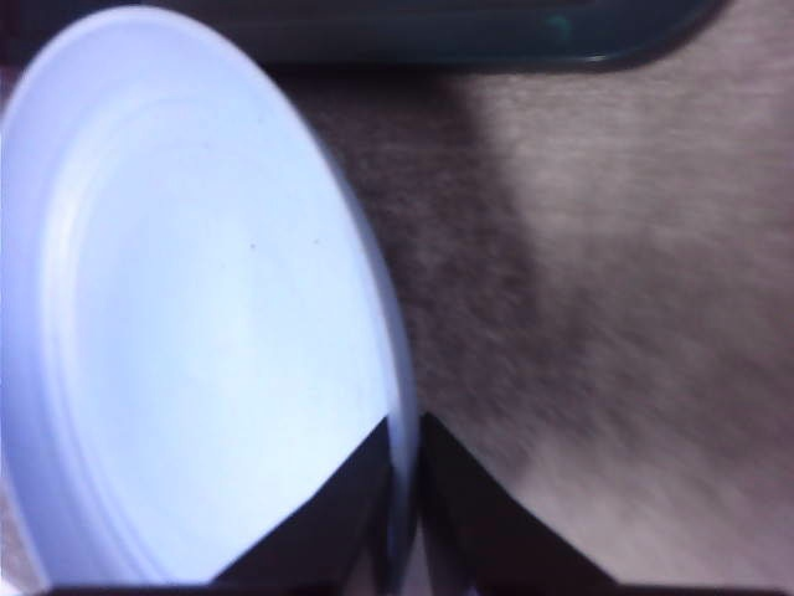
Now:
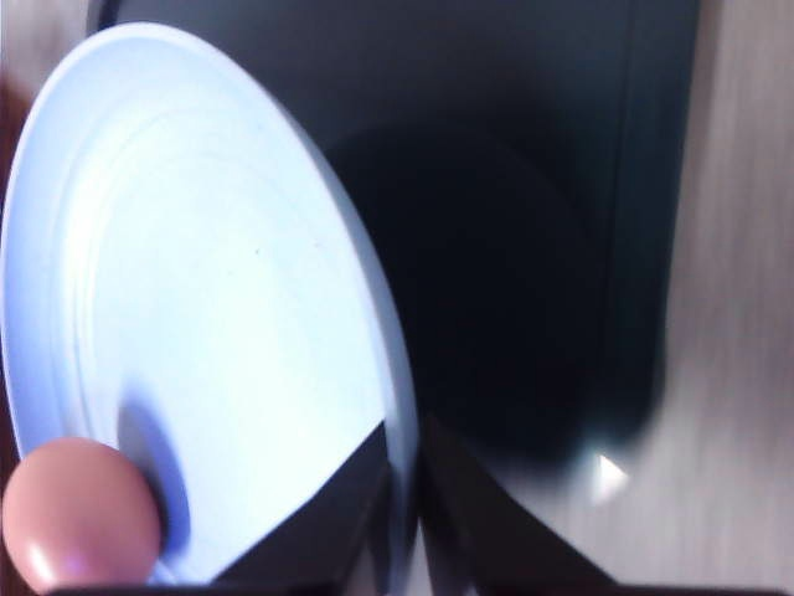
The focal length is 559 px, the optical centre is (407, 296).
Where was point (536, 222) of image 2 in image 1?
out of view
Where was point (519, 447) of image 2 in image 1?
[523, 41]
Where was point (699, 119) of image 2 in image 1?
out of view
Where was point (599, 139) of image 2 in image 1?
out of view
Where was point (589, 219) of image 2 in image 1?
out of view
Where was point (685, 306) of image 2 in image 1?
out of view
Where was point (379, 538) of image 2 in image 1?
on the gripper
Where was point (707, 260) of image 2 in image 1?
out of view
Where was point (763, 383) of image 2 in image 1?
out of view
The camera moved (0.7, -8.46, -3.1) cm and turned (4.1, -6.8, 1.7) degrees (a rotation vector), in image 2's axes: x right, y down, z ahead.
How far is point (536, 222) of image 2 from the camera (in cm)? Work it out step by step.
In image 1: out of view, so can't triangulate
Depth by eye ≈ 14.0 cm
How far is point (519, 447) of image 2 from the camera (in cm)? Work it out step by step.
In image 1: (523, 41)
Lens distortion: small
Without the rotation = (523, 41) rotated by (-4.1, 6.8, -1.7) degrees = (582, 77)
Parallax in y = 77 - 447 = -370 px
Pixels from centre = 77 - 296 = -219 px
Depth = (focal length · move down - pixels from centre · move ahead) / parallax = (559 · (-8.46) - (-219) · (-3.1)) / (-370) = (-4729.14 - 678.9) / (-370) = -5408.04 / (-370) = 14.6 cm
